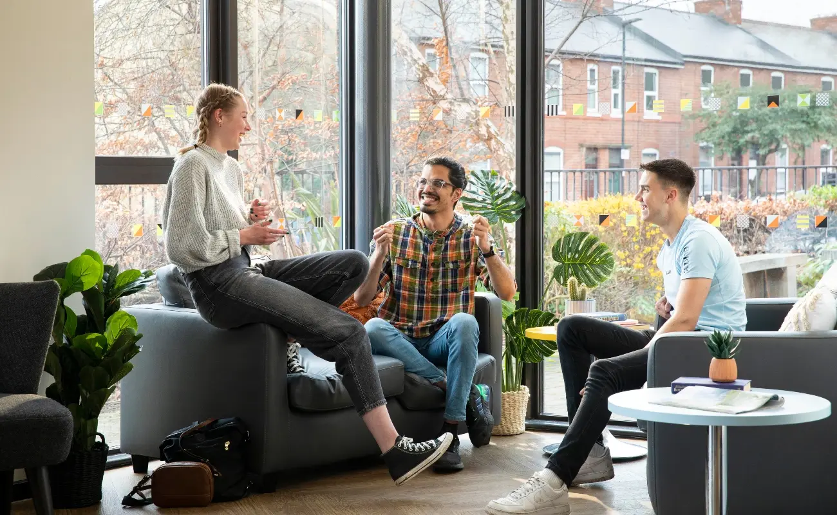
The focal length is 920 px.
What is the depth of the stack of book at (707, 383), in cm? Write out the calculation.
Opposite edges: (670, 385), (750, 382)
Physical size ~ 22.3 cm
Size in pixels = sqrt((750 - 670)**2 + (385 - 382)**2) = 80 px
Distance = focal length * physical size / size in pixels = 920 * 22.3 / 80 = 256.4 cm
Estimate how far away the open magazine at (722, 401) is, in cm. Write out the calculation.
Opposite edges: (650, 402), (778, 396)
Physical size ~ 33.6 cm
Size in pixels = sqrt((778 - 650)**2 + (402 - 396)**2) = 128 px
Distance = focal length * physical size / size in pixels = 920 * 33.6 / 128 = 241.5 cm
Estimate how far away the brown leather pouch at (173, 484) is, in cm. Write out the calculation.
Opposite edges: (124, 496), (213, 496)
Physical size ~ 31.4 cm
Size in pixels = 213 - 124 = 89 px
Distance = focal length * physical size / size in pixels = 920 * 31.4 / 89 = 324.6 cm
